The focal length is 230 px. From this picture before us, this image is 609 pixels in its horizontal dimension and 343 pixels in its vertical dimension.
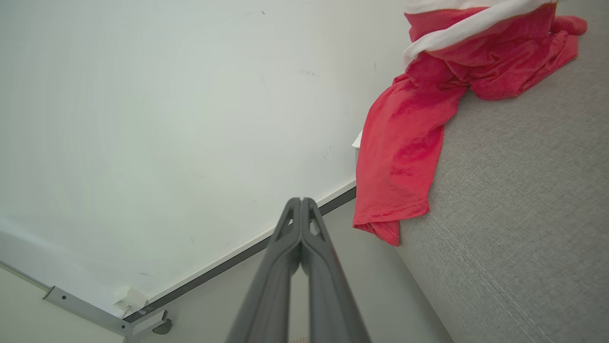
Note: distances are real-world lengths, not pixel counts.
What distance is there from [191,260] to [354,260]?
620 millimetres

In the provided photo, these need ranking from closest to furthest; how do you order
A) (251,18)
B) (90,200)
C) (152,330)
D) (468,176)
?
1. (468,176)
2. (251,18)
3. (90,200)
4. (152,330)

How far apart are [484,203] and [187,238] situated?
86.3 cm

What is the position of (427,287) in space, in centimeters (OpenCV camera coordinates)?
(14.3, 11.3, 26.6)

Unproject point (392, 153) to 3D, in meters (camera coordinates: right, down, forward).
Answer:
(0.109, -0.045, 0.285)

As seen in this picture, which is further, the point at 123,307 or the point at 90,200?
the point at 123,307

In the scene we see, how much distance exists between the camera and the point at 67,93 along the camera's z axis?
21.39 inches

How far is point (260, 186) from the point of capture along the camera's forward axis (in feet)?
2.467

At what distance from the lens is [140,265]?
86.3 cm

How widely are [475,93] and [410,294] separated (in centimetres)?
42.1

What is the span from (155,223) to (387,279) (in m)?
0.738

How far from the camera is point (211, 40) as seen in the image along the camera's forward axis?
53.3 cm

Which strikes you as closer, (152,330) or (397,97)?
(397,97)

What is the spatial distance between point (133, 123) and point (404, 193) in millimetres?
680

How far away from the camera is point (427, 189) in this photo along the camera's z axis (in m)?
0.249

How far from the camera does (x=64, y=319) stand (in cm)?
69.2

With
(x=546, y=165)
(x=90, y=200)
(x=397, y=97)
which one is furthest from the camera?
(x=90, y=200)

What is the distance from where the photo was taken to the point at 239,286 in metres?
0.820

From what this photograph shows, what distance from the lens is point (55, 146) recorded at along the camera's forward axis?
60.2cm

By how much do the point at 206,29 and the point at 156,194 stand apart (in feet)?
1.608

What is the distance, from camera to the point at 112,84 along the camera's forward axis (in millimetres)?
550

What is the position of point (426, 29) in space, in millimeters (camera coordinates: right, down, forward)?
(126, -166, 234)
